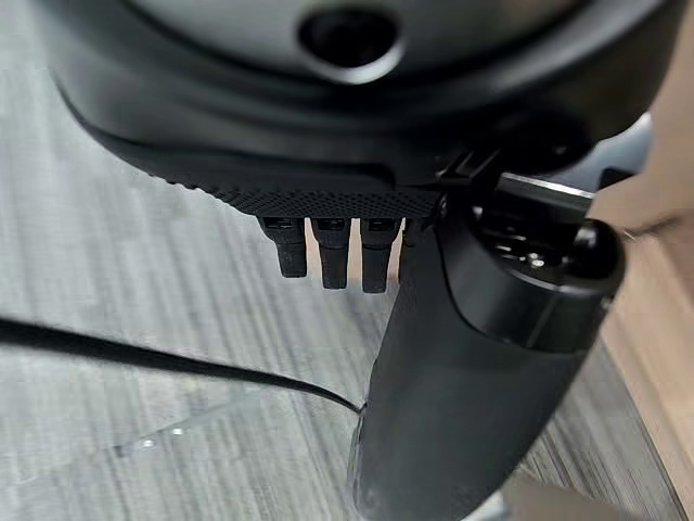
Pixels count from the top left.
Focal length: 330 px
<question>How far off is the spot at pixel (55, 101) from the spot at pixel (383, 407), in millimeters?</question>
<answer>approximately 923 mm</answer>
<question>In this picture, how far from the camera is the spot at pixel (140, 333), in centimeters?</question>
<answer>approximately 55.7 cm</answer>
